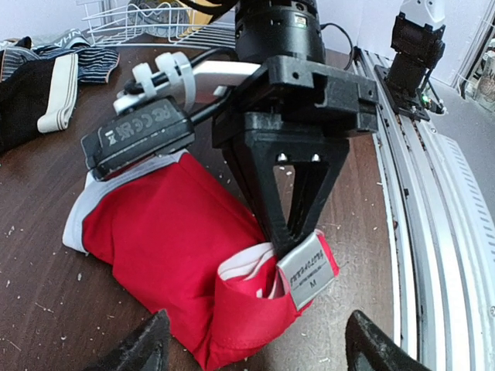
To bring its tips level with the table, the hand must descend 0.060 m.
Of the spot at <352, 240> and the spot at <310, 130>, the spot at <352, 240> is lower.
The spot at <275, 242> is 0.039 m above the table.
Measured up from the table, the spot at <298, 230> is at 0.038 m.
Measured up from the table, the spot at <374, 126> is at 0.099 m.
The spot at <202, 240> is 0.028 m above the table.
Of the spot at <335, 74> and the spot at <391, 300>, the spot at <335, 74> is higher.
